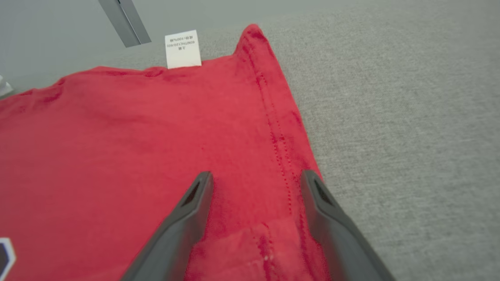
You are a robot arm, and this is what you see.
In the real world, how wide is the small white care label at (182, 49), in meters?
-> 0.026 m
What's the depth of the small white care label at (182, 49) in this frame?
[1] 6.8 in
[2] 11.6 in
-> 1
